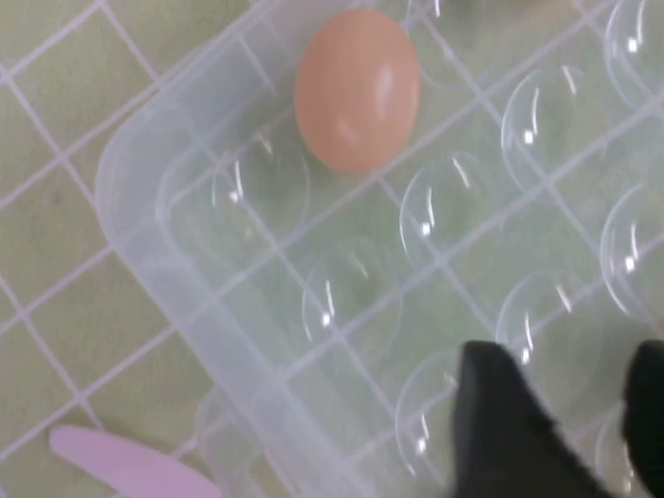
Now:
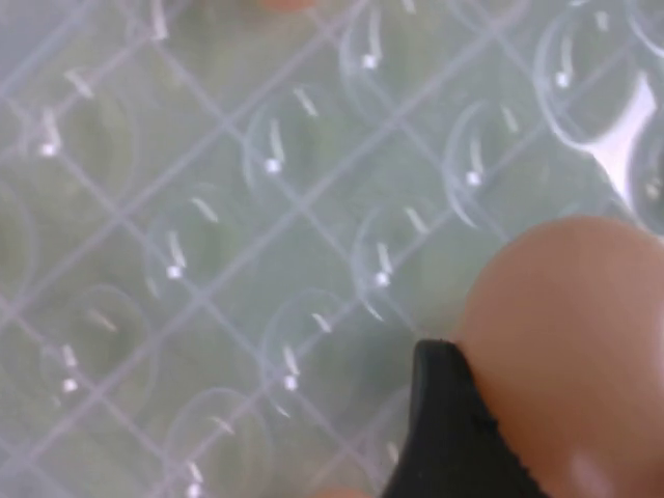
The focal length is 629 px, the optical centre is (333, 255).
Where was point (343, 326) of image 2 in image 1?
[583, 308]
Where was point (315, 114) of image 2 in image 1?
[574, 91]
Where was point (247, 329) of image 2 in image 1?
[482, 295]
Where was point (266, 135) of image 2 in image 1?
[521, 111]
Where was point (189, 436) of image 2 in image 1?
[417, 391]
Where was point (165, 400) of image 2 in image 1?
[398, 353]
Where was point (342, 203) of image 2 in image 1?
[591, 182]
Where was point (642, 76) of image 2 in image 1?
out of view
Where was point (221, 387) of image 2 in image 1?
[452, 348]
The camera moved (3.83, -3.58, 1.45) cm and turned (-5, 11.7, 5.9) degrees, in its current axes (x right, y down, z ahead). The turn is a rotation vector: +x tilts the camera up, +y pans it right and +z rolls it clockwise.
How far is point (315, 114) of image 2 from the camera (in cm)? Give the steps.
Match in image 1: (574, 91)
Lens distortion: small
Without the rotation = (574, 91) rotated by (5, -11.7, -5.9) degrees = (420, 24)
Parallax in x = 420 - 315 = 105 px
Pixels from centre = 420 - 333 = 87 px
Depth = (focal length * move right - pixels from centre * move ahead) / parallax = (629 * 3.83 - 87 * 1.45) / 105 = (2409.07 - 126.15) / 105 = 2282.92 / 105 = 21.7 cm
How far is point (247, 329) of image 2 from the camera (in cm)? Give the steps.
Match in image 1: (482, 295)
Lens distortion: small
Without the rotation = (482, 295) rotated by (5, -11.7, -5.9) degrees = (351, 231)
Parallax in x = 351 - 247 = 104 px
Pixels from centre = 351 - 333 = 18 px
Depth = (focal length * move right - pixels from centre * move ahead) / parallax = (629 * 3.83 - 18 * 1.45) / 104 = (2409.07 - 26.1) / 104 = 2382.97 / 104 = 22.9 cm
